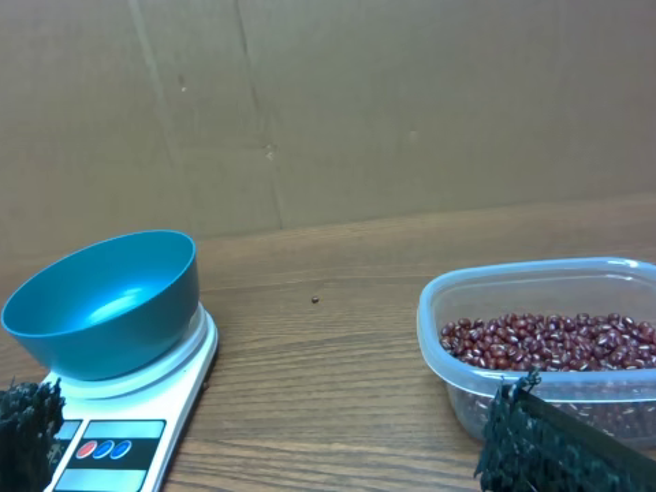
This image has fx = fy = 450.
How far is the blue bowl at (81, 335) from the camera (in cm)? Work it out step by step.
True size ≈ 13.7 cm
Edge pixels: (23, 346), (195, 272)
Apparent size = √((195 - 23)² + (346 - 272)²) = 187 px
Distance = focal length · true size / apparent size = 450 · 13.7 / 187 = 33.0 cm
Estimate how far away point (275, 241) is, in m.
0.621
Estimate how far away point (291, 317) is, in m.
0.448
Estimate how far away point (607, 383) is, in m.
0.218
